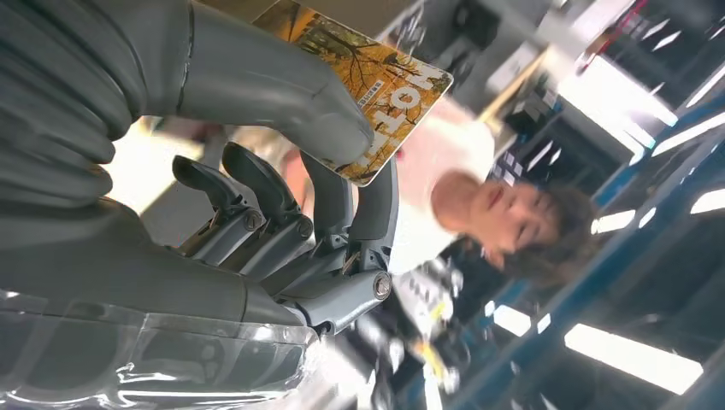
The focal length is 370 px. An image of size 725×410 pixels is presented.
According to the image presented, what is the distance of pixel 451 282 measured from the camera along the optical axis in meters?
2.155

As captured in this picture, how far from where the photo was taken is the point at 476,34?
9.244ft

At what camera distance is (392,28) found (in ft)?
0.918

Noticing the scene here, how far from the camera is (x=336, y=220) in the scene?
0.153 metres

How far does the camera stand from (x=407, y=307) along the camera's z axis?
6.398 feet

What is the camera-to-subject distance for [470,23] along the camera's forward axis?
2.808 m
